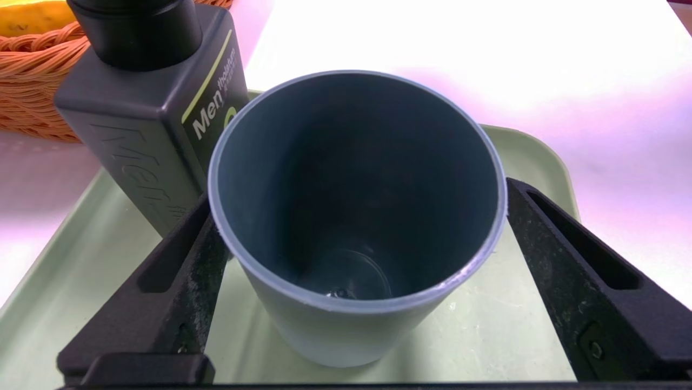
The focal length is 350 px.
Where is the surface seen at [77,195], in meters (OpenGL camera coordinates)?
(-0.153, 0.001, -0.197)

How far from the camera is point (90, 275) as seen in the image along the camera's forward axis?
17.1cm

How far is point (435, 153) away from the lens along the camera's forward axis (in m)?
0.11

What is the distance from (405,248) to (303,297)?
0.09 metres

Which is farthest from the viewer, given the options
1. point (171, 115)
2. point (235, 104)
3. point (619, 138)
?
point (619, 138)

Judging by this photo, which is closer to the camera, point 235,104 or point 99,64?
point 99,64

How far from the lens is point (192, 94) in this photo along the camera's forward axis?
0.352 ft

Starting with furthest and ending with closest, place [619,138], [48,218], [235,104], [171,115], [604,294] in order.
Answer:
[619,138], [48,218], [235,104], [171,115], [604,294]

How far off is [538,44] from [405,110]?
10.59 inches

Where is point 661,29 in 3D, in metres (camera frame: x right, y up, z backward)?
(0.296, 0.157, -0.324)

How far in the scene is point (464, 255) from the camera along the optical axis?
0.09 meters

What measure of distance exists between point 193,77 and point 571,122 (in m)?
0.26

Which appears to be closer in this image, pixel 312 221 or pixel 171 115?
pixel 171 115

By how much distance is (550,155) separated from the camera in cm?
21.8

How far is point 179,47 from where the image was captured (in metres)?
0.10

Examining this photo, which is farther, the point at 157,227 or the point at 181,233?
the point at 157,227

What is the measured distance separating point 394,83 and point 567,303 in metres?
0.07

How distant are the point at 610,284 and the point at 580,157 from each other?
0.611ft

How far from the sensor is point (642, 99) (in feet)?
0.88

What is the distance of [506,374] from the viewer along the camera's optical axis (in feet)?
0.51

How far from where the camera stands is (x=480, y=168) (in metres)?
0.09

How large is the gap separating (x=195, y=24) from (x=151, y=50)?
17 millimetres

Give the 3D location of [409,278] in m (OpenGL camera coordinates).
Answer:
(0.027, -0.034, -0.147)
